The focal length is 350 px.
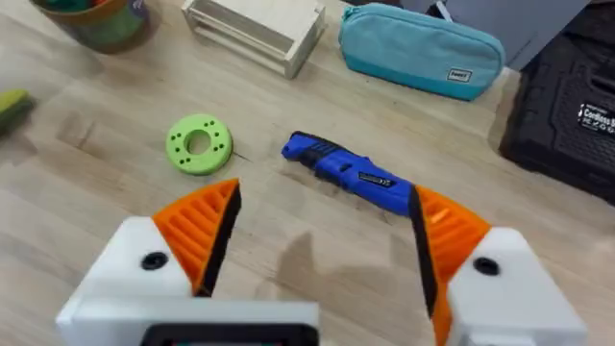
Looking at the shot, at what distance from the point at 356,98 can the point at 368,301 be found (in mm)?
292

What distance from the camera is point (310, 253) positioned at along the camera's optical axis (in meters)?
0.47

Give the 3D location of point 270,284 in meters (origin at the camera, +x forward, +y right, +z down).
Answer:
(0.461, -0.054, 0.154)

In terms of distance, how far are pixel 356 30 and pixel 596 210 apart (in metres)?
0.43

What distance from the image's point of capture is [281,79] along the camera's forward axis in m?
0.55

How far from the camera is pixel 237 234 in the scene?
47.8cm

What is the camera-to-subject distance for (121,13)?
492mm

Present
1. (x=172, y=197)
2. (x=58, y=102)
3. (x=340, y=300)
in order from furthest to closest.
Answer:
(x=58, y=102)
(x=172, y=197)
(x=340, y=300)

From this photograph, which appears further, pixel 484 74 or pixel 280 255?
pixel 484 74

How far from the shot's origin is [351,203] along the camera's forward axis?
494 millimetres

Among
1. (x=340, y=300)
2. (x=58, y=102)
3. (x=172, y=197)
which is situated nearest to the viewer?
(x=340, y=300)

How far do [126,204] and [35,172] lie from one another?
0.462 ft

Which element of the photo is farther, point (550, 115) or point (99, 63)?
point (99, 63)

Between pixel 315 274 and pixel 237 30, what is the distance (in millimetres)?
371

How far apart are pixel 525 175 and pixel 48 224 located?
67.1 centimetres

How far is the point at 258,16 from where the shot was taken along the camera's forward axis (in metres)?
0.51

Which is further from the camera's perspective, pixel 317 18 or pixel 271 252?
pixel 317 18

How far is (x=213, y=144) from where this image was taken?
0.49 m

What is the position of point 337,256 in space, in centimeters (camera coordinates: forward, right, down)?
(47.3, 3.5, 11.9)

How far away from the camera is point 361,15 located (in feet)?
1.59

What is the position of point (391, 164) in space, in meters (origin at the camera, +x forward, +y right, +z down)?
(0.511, 0.116, -0.004)

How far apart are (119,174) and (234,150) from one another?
16.4 cm

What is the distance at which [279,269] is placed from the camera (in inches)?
18.36
